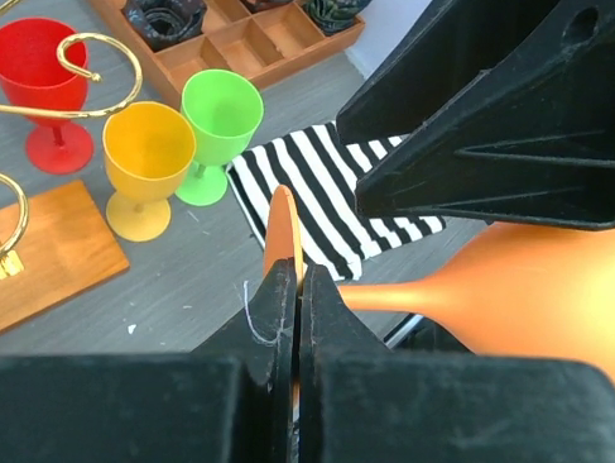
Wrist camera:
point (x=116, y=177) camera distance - 44.9 centimeters
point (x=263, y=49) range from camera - 72.7 centimeters
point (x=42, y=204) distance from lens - 53.8 centimeters
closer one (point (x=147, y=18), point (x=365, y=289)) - point (x=365, y=289)
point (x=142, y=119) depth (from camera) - 47.9 centimeters
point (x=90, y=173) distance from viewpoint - 59.0 centimeters
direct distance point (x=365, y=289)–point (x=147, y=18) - 61.6 centimeters
